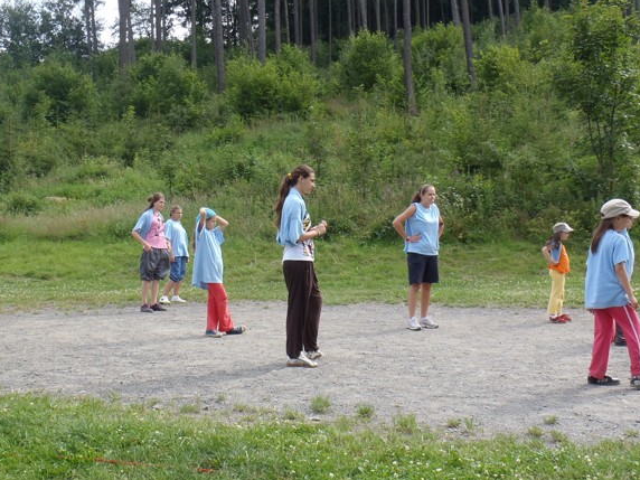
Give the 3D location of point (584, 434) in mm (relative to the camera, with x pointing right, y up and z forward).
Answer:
(1929, -1419, 5488)

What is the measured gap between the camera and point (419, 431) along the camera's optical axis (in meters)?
5.60

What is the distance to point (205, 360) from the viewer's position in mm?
8874

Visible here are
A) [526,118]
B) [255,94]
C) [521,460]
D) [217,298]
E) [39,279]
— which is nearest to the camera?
[521,460]

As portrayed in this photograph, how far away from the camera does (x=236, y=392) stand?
717cm

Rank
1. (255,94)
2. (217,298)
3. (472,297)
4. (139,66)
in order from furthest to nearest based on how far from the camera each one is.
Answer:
(139,66) > (255,94) > (472,297) > (217,298)

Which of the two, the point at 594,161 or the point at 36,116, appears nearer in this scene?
the point at 594,161

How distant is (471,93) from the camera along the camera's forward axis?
30907 millimetres

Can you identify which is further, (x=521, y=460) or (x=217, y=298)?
(x=217, y=298)

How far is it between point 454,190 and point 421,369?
48.9ft

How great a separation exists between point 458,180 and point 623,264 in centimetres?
1580

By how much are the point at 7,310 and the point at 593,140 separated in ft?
50.9

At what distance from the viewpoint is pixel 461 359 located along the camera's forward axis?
8617mm

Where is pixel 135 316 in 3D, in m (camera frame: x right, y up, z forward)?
(-3.20, -1.33, 13.37)

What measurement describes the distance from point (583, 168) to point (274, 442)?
61.1 feet

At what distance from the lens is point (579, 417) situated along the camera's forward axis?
5.96 meters

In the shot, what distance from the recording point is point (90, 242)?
22.8 meters

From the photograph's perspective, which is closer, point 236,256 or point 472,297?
point 472,297

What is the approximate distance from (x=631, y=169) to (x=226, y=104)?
20.6 m

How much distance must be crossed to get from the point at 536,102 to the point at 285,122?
1230cm

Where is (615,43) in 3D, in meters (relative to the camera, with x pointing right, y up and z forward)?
(7.52, 5.00, 19.34)

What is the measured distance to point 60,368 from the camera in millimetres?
8626

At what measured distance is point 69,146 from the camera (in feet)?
112
